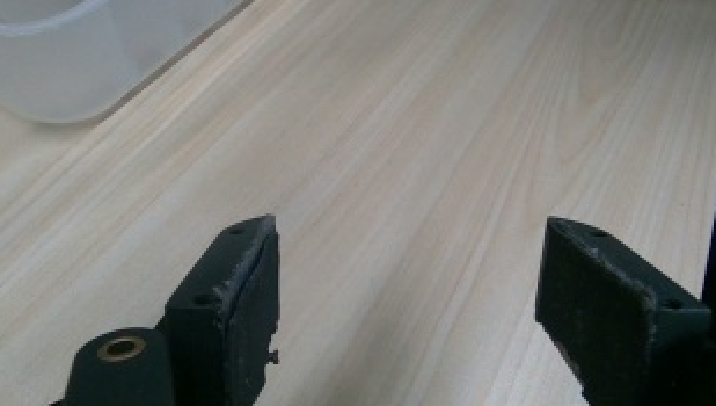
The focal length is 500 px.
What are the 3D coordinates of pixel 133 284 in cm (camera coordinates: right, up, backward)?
(-7.1, -2.6, -15.9)

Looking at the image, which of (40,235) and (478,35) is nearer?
(40,235)

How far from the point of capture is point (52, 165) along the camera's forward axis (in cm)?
17.6

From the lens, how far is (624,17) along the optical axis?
0.924 feet

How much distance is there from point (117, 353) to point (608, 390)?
7.3cm

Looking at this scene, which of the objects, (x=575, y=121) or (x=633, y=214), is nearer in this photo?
(x=633, y=214)

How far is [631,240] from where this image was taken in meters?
0.198

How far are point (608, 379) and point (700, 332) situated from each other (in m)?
0.016

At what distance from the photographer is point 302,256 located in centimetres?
17.3

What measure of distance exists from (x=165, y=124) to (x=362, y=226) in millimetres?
85

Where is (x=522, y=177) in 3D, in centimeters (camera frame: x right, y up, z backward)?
(6.8, 1.0, -20.7)

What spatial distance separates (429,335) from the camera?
165 millimetres

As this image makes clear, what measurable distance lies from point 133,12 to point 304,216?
3.40 inches

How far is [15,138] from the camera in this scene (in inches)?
7.09

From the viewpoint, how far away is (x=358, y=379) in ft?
0.504

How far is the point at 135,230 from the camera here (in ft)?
0.552

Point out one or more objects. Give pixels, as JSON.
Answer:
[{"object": "clear plastic bin", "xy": [49, 49]}]

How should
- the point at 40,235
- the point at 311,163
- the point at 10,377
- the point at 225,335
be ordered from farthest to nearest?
the point at 311,163
the point at 40,235
the point at 10,377
the point at 225,335
